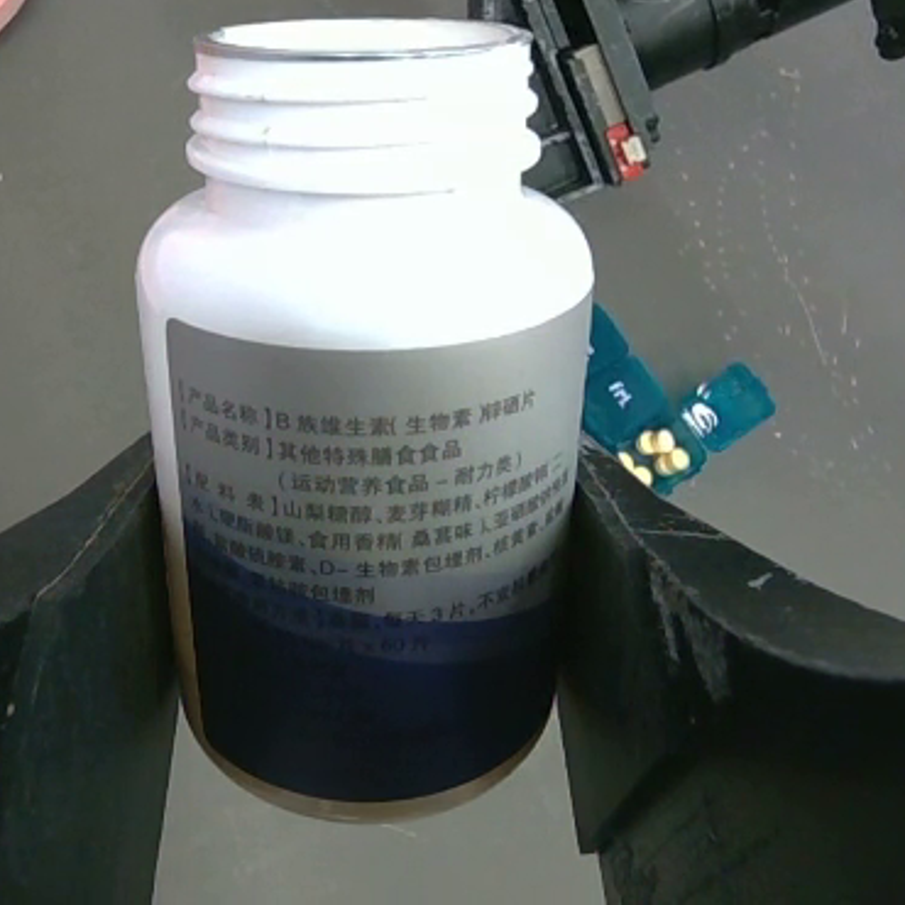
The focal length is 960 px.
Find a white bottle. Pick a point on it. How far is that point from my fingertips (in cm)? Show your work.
Where the fingertips would meet: at (368, 443), depth ~ 14.9 cm
White bottle: at (363, 306), depth ~ 8.5 cm
Forward = object depth - fingertip depth = 8.5 - 14.9 = -6.4 cm
Right of the fingertips ~ -0.1 cm
Down from the fingertips ~ -2.0 cm
Straight-line distance = sqrt(forward**2 + right**2 + down**2) = sqrt((-6.4)**2 + (-0.1)**2 + (-2.0)**2) = 6.7 cm
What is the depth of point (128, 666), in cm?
10.1
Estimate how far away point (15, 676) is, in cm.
6.8
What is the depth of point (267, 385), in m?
0.09
